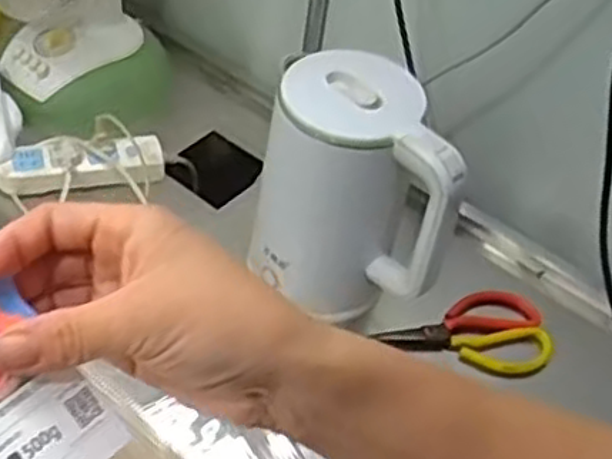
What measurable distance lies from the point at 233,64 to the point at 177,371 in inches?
33.01

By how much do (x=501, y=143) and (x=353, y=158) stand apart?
23.4cm

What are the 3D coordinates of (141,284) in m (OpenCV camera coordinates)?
(-0.058, 0.019, 0.302)

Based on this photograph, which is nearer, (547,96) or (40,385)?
(40,385)

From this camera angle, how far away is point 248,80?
109.3 cm

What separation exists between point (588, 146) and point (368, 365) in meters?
0.588

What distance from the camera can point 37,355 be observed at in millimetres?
297

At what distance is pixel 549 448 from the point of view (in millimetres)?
351

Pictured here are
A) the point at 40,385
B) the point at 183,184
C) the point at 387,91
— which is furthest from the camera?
the point at 183,184

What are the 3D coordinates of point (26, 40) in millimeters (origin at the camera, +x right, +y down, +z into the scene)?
(-335, -226, 1009)

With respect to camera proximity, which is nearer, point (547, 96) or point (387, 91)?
point (387, 91)

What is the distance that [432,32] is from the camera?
0.879m

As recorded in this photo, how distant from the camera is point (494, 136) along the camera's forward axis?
3.023ft

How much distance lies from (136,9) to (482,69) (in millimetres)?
474

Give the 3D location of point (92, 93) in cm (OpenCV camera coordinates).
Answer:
(-25.9, -16.4, 102.5)

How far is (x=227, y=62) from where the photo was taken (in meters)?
1.101

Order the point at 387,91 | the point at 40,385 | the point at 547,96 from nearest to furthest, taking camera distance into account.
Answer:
the point at 40,385
the point at 387,91
the point at 547,96

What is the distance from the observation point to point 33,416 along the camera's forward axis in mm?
298

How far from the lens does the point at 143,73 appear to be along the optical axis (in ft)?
3.456

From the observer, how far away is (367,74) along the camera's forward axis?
0.754 metres

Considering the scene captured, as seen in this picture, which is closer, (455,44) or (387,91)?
(387,91)

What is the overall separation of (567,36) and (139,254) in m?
0.582
